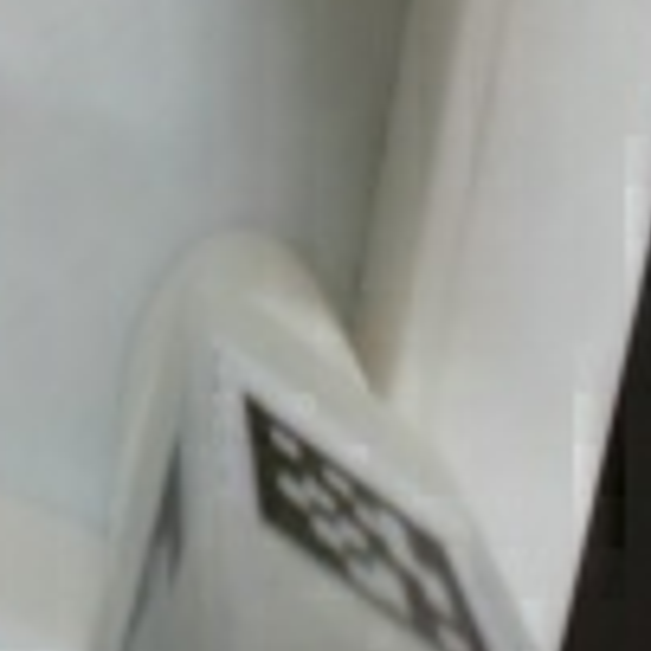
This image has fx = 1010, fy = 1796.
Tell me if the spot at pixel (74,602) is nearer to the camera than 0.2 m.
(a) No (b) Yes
b
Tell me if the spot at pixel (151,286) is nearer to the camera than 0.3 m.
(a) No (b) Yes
b
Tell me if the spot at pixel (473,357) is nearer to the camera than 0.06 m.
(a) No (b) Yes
a
